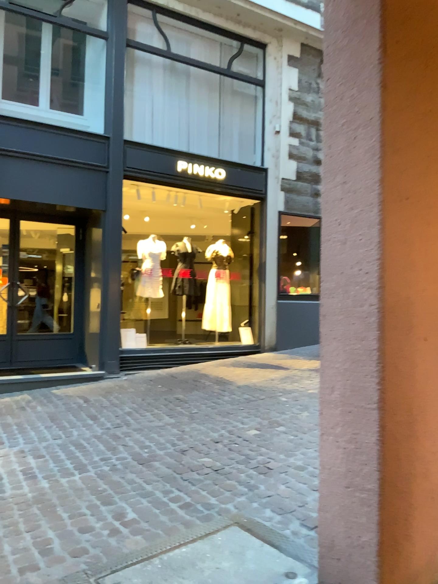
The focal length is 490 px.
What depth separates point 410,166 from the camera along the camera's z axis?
1794 millimetres

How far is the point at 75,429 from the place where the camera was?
4258 millimetres

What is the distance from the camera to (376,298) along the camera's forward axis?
1.73 meters

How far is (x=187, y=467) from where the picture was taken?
3.21 metres

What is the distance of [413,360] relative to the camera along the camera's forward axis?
174cm

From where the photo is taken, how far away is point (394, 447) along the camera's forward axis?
68.8 inches

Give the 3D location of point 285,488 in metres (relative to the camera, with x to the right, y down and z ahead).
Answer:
(0.39, 1.16, 2.81)

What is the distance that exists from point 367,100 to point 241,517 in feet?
6.69

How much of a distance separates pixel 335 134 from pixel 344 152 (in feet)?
0.29

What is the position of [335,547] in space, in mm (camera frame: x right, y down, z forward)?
(437, 975, 1820)

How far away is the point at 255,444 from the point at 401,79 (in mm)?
2649

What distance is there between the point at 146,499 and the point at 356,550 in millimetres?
1367

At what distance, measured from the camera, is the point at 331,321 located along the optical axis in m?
1.89

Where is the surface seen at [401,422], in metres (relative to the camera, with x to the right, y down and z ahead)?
(0.66, 0.49, 1.75)

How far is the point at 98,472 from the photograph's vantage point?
3.21 meters

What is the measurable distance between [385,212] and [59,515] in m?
2.26

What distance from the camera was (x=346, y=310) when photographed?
1826 mm

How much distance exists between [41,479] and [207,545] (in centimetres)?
141
